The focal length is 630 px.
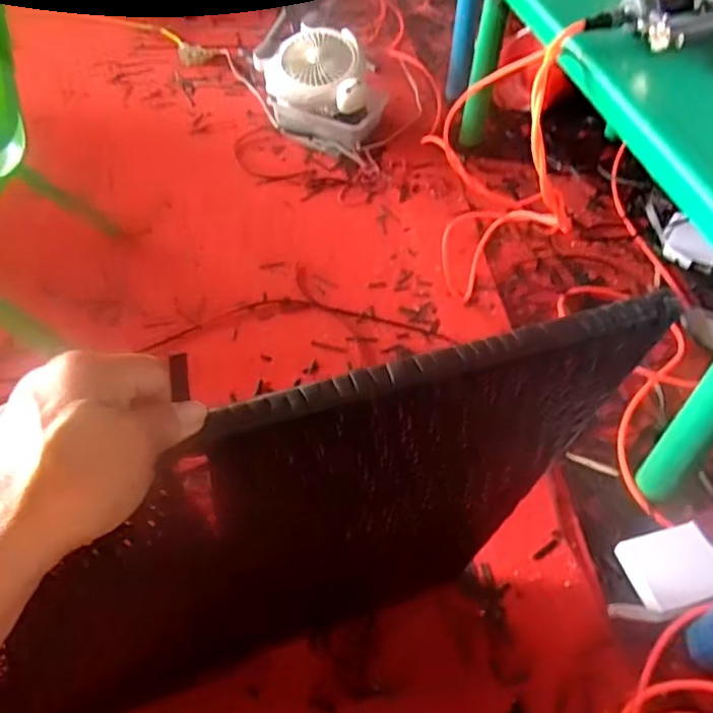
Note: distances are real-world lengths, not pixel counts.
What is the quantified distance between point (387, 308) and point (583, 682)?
0.717m

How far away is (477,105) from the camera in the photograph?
1.583 meters

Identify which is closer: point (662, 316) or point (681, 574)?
point (662, 316)

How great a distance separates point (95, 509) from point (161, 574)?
640mm

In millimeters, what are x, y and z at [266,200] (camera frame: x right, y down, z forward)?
(-208, -360, 1454)

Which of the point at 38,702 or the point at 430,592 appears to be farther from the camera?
the point at 430,592

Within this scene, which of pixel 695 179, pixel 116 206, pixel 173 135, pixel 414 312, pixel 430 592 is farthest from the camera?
pixel 173 135

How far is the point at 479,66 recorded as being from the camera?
58.43 inches

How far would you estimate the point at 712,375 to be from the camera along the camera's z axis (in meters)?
0.807

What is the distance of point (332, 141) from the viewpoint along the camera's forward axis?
5.369ft

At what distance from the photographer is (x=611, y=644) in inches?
32.17

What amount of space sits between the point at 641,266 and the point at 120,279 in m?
1.094

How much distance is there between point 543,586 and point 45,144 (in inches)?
59.06

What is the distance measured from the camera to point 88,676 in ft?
2.499

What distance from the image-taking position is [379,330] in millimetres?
1210

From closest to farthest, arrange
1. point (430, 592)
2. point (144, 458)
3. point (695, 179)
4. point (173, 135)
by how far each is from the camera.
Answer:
point (144, 458) < point (695, 179) < point (430, 592) < point (173, 135)

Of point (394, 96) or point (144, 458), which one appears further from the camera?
point (394, 96)

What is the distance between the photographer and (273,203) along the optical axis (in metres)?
1.451

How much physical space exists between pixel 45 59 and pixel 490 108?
1.293 m

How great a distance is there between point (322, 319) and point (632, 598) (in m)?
0.698

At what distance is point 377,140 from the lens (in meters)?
1.646

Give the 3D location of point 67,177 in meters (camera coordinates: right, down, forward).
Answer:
(-0.684, -0.424, 1.489)

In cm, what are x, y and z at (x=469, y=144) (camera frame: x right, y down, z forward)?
(29.3, -54.7, 162.6)
